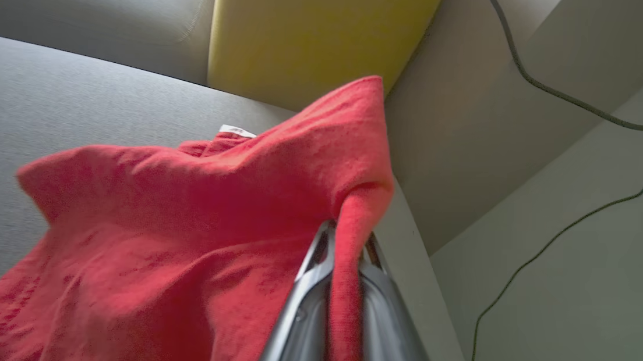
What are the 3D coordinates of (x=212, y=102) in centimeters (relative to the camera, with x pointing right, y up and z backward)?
(-13.2, 9.6, -36.1)

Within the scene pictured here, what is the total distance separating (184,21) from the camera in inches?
20.70

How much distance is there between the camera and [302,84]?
493 millimetres

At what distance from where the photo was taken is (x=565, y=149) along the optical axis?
1.516ft

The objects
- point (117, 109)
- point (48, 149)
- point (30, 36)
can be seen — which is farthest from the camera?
point (30, 36)

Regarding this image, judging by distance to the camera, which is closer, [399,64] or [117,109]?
[117,109]

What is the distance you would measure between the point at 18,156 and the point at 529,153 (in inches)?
24.51

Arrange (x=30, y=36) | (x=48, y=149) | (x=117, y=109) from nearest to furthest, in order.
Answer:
(x=48, y=149) → (x=117, y=109) → (x=30, y=36)

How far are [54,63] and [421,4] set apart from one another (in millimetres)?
459

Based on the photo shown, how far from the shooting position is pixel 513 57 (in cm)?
32.6

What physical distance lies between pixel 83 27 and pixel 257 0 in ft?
0.88

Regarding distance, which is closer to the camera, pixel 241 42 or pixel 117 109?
pixel 117 109

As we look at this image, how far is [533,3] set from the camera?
30.1 centimetres

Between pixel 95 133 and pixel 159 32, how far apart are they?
31.4 centimetres

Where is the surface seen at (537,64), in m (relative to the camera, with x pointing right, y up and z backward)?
(0.268, 0.144, -0.336)

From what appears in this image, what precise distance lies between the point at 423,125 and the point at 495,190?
235 millimetres

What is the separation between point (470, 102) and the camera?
36.5 cm

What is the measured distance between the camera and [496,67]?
1.101ft

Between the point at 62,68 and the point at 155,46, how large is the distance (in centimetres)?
21.2

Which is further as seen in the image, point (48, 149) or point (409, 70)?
point (409, 70)

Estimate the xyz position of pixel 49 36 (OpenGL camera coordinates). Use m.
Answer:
(-0.393, 0.209, -0.421)

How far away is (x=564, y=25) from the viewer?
30.4 cm

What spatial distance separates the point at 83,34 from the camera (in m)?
0.44
